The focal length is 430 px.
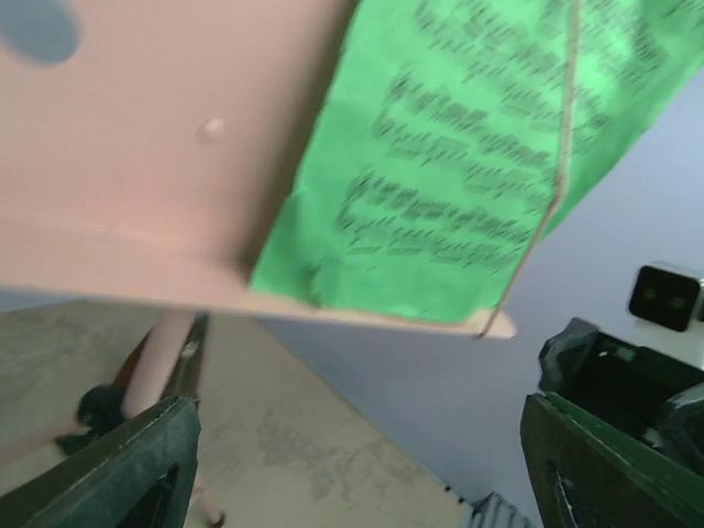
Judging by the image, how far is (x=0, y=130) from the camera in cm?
12.4

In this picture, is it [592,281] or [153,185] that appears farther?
[592,281]

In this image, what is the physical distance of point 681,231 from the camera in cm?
60.9

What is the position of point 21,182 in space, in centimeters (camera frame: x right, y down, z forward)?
(-10.4, -2.6, 13.3)

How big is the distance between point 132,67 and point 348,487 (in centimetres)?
67.4

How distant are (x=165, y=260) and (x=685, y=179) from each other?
698 millimetres

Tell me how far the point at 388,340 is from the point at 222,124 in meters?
0.742

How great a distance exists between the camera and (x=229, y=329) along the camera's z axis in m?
0.846

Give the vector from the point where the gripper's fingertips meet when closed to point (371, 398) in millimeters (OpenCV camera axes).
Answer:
(35, 242, 795)

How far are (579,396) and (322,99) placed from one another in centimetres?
29.5

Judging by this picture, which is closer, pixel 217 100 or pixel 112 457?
pixel 112 457

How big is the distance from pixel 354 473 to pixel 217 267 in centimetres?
62.5

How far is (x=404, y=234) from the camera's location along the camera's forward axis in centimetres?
19.8

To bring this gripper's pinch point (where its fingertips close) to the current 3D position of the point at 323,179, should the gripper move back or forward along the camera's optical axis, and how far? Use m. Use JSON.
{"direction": "forward", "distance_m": 0.067}

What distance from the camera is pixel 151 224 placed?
6.35 inches

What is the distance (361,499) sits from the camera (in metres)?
0.658

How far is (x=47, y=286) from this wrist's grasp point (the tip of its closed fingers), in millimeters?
97

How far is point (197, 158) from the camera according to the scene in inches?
6.14

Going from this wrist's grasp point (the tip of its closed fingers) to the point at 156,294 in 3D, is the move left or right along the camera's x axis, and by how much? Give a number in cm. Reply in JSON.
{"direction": "left", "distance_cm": 6.8}

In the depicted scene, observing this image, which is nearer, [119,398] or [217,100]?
[217,100]

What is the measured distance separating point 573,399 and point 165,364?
29.4cm

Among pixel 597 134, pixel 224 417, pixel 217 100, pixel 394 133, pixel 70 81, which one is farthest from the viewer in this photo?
pixel 224 417

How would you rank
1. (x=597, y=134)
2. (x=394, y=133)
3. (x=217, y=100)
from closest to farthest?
(x=217, y=100), (x=394, y=133), (x=597, y=134)

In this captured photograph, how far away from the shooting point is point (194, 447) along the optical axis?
9.4 cm

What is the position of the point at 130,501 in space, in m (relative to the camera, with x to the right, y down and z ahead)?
(-0.037, 0.039, 0.070)

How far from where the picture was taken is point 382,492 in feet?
2.270

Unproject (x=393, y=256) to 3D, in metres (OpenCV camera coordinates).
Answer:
(0.018, -0.004, 0.200)
